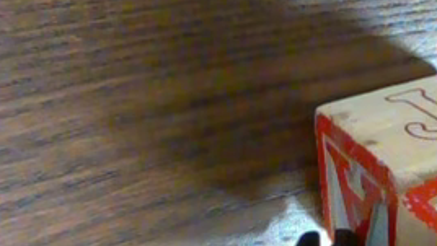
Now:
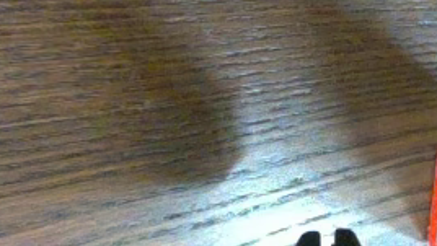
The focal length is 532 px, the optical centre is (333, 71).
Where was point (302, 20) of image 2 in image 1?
out of view
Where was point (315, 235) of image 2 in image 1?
on the gripper
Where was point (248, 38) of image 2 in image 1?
out of view
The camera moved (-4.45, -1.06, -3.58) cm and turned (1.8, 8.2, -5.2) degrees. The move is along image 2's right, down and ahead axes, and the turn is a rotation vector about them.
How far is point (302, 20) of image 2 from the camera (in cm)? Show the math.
Match in image 1: out of view, so can't triangulate
Depth by eye ~ 10.4 cm
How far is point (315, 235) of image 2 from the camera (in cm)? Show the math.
Match in image 1: it moves with the camera, so can't triangulate
Depth by eye ~ 9.3 cm
